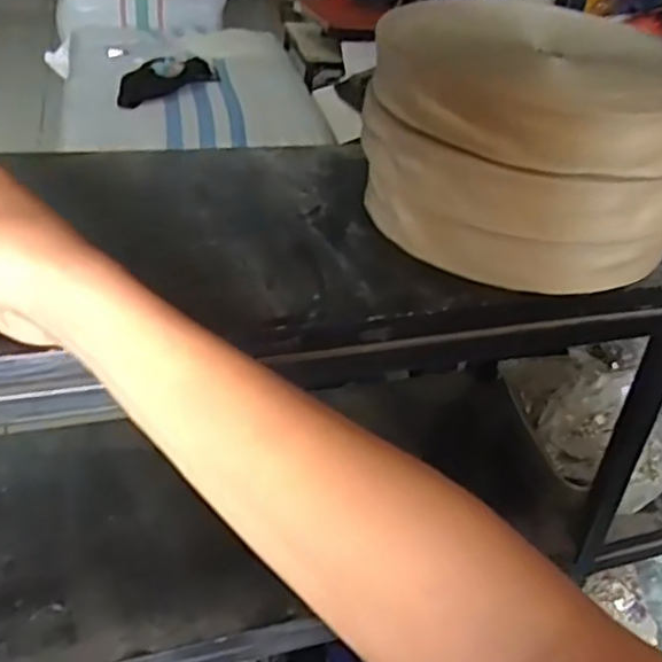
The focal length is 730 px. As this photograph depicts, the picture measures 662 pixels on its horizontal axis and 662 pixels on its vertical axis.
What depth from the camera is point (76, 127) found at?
235.1 cm

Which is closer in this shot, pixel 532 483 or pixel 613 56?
pixel 613 56

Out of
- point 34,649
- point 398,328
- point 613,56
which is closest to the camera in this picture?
point 398,328

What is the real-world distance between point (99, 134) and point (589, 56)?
2.096 metres

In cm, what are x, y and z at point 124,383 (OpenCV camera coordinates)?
(-8.5, 2.1, 31.2)

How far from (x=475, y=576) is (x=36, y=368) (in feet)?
0.756

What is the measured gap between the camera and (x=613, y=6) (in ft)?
5.020

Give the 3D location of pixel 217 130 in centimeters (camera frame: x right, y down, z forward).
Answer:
(-36.3, -64.7, 231.3)

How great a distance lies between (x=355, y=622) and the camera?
0.285 meters

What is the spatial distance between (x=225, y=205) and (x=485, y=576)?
0.311 metres

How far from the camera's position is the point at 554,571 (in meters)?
0.274

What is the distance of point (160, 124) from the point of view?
2309 mm

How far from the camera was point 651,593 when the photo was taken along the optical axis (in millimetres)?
800

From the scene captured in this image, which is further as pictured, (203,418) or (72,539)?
(72,539)

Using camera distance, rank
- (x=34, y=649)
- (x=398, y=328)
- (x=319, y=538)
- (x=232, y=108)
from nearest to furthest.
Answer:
(x=319, y=538) < (x=398, y=328) < (x=34, y=649) < (x=232, y=108)

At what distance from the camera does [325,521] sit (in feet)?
0.918

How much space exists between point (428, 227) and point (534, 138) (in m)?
0.089

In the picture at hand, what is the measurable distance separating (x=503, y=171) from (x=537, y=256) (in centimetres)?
5.8

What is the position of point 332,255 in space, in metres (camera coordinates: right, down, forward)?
(0.001, -0.048, 0.453)

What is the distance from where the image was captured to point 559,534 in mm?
631

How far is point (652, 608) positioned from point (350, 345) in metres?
0.599

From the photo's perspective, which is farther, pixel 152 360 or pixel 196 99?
pixel 196 99

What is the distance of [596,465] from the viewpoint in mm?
601
